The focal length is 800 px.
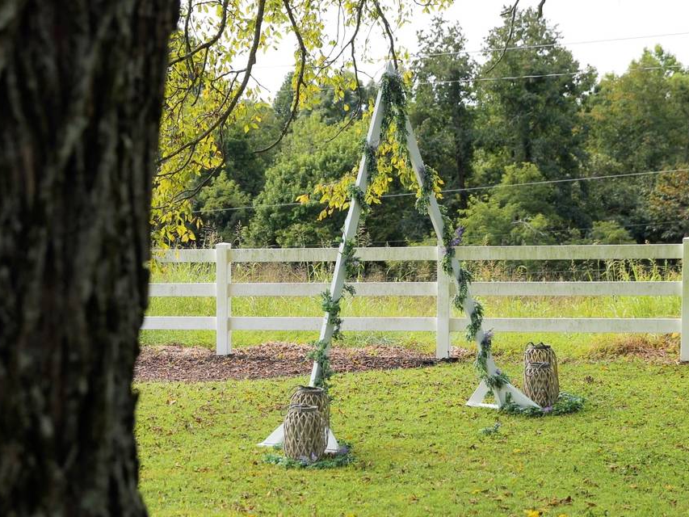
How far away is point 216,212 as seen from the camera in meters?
24.6

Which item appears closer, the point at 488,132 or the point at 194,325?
the point at 194,325

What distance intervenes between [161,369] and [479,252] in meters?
3.45

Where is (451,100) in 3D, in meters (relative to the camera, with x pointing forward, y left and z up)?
(26.11, -3.49, 5.17)

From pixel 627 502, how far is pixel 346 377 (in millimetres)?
3819

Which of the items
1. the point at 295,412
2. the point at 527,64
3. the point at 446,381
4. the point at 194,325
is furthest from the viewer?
the point at 527,64

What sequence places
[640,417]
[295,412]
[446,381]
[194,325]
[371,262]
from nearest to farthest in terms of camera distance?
[295,412], [640,417], [446,381], [194,325], [371,262]

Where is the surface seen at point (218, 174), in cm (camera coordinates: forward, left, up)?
(2274, 358, 238)

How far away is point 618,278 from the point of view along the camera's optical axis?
43.3 feet

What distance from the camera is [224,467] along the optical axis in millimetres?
4675

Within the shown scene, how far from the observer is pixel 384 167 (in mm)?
5544

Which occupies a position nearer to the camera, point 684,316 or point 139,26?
point 139,26

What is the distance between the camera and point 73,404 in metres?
1.13

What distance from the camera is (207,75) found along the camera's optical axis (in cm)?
517

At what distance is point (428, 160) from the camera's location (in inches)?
994

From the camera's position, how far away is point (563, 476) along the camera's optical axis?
437 centimetres

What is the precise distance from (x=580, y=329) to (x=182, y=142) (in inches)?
185

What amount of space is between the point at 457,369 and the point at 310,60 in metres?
3.62

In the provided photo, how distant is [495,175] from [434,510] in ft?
72.2

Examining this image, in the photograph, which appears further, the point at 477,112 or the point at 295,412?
the point at 477,112

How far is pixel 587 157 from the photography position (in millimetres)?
25411

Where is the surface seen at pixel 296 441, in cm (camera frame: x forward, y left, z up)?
(470, 28, -108)

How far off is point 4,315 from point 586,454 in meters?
4.34
